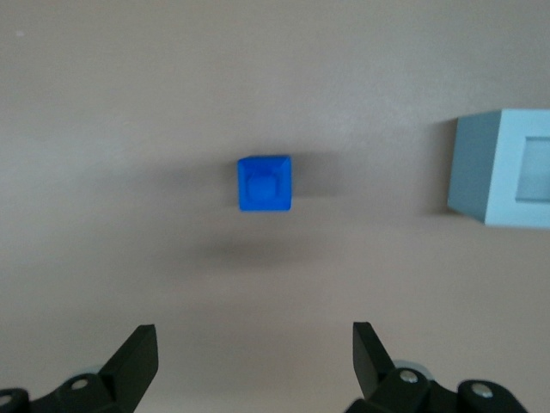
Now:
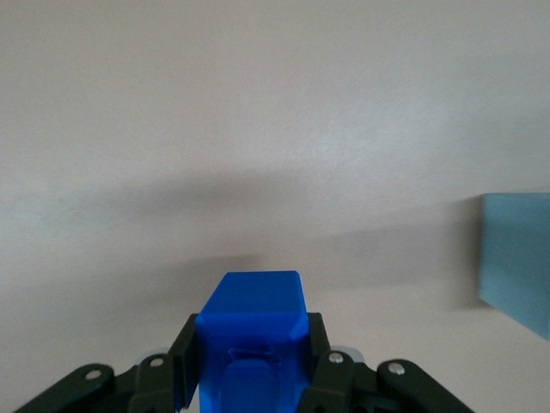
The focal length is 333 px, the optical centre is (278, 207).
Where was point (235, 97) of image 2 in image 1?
[250, 28]
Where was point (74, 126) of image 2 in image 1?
[118, 52]
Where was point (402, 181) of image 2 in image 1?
[388, 105]
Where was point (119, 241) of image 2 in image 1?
[154, 149]
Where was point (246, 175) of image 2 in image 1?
[257, 96]
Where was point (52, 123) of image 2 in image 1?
[101, 49]
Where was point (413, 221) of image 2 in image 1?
[396, 139]
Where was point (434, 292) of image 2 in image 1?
[410, 201]
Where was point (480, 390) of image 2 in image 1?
[444, 285]
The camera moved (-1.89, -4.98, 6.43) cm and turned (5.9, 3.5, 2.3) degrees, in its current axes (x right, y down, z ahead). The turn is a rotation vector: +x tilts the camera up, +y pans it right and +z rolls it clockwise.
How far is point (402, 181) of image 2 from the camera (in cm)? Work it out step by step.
Match in image 1: (388, 105)
Lens distortion: small
Without the rotation = (388, 105) rotated by (-5.9, -3.5, -2.3) degrees = (360, 139)
Parallax in x = 360 - 402 = -42 px
Pixels from centre = 360 - 278 = 82 px
Depth = (focal length * move right - pixels from centre * move ahead) / parallax = (333 * (-1.89) - 82 * 6.43) / (-42) = (-629.37 - 527.26) / (-42) = -1156.63 / (-42) = 27.5 cm
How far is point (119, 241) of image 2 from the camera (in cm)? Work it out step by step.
Match in image 1: (154, 149)
Lens distortion: small
Without the rotation = (154, 149) rotated by (-5.9, -3.5, -2.3) degrees = (130, 188)
Parallax in y = 188 - 241 = -53 px
Pixels from centre = 188 - 207 = -19 px
Depth = (focal length * move down - pixels from centre * move ahead) / parallax = (333 * (-4.98) - (-19) * 6.43) / (-53) = (-1658.34 - (-122.17)) / (-53) = -1536.17 / (-53) = 29.0 cm
